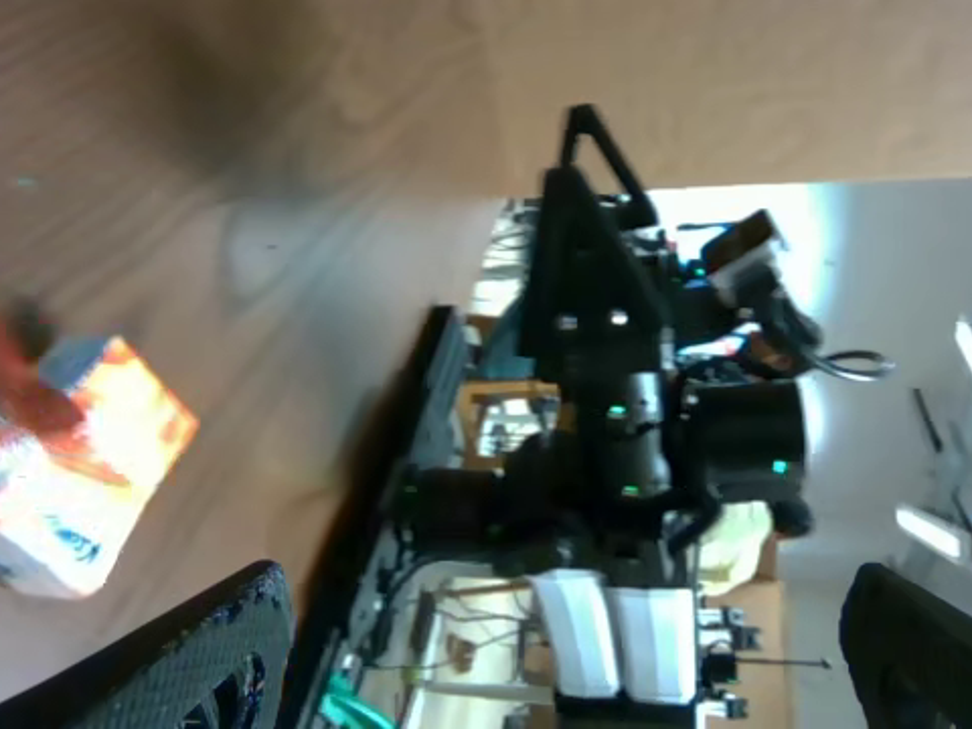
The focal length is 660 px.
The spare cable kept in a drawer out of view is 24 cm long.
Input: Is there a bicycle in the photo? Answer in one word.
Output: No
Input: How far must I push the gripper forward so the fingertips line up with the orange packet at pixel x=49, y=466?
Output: 3.8in
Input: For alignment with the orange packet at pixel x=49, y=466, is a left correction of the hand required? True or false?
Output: true
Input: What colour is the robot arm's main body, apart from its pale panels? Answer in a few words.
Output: Black
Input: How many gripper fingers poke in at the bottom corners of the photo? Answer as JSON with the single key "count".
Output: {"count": 2}
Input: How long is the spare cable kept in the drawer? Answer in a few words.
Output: 24 cm
